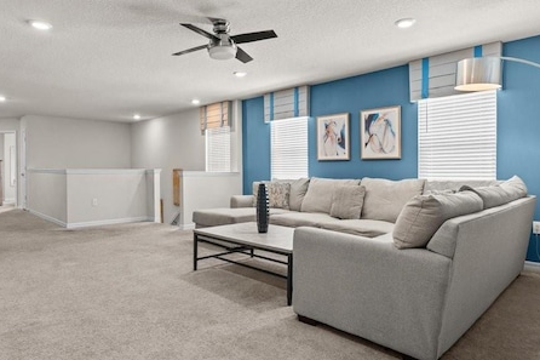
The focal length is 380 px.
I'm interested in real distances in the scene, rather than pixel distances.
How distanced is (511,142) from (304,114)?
2.99 m

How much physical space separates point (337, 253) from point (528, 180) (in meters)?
2.78

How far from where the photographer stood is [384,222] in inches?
168

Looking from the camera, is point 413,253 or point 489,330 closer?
point 413,253

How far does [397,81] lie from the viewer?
4945mm

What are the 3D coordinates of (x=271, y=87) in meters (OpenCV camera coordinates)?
(0.04, -1.54, 6.35)

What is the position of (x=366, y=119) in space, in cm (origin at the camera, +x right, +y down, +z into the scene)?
(134, -84, 525)

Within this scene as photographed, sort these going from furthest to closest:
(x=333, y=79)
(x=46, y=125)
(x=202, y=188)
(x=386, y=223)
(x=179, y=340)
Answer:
(x=46, y=125)
(x=202, y=188)
(x=333, y=79)
(x=386, y=223)
(x=179, y=340)

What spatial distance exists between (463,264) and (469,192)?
57cm

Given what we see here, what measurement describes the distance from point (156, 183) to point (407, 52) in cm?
501

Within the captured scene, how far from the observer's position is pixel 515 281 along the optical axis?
341 cm

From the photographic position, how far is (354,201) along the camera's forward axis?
4.60m

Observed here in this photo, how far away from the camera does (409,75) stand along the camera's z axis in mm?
4732

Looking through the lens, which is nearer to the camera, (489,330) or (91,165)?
(489,330)

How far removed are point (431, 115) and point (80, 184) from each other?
18.9ft

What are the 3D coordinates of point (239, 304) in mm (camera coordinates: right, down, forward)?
(-229, 935, 2892)

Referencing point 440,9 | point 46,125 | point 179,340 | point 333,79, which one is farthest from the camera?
point 46,125

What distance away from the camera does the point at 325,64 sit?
4917 mm

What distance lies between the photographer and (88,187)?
22.4 feet

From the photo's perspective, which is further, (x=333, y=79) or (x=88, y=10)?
(x=333, y=79)

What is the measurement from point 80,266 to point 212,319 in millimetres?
2163

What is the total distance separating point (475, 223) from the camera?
199 cm

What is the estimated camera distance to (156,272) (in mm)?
3812
